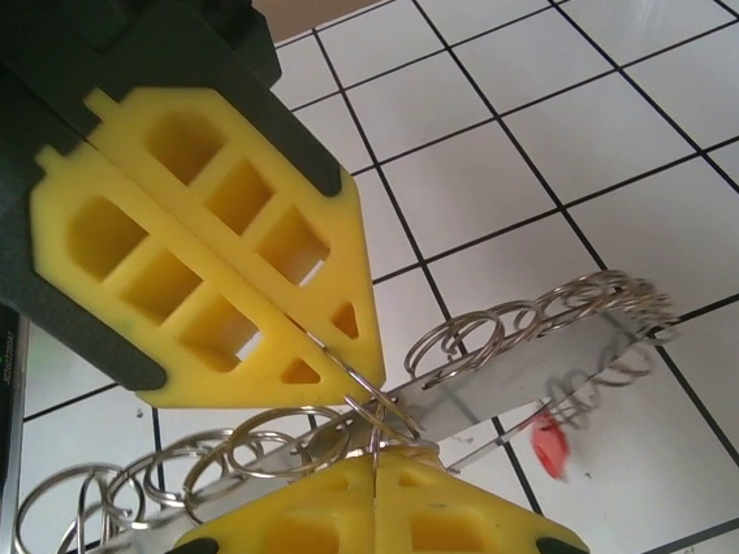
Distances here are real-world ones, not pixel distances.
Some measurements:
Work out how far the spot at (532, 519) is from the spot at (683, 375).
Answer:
roughly 25.7 cm
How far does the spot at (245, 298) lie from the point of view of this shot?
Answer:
8.2 cm.
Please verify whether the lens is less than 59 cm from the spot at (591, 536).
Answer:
yes
